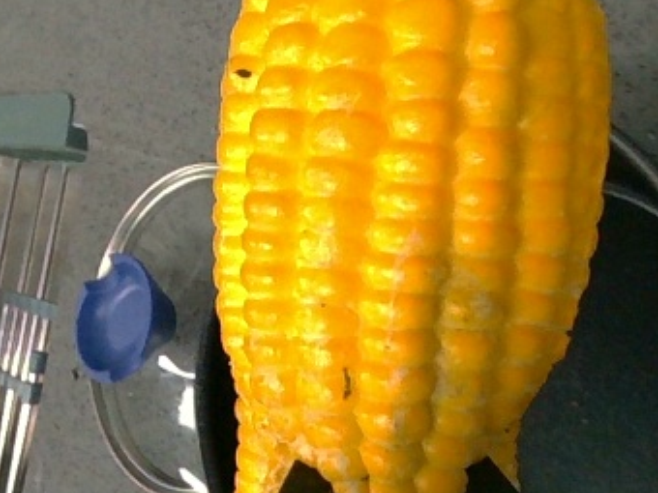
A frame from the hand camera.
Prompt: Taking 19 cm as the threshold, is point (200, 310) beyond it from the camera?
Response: yes

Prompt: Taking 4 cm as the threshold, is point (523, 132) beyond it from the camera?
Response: yes

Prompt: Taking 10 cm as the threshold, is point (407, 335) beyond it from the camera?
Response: no

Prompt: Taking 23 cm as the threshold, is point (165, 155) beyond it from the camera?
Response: yes

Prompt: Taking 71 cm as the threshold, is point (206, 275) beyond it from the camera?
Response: no

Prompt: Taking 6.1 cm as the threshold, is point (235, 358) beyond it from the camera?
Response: yes

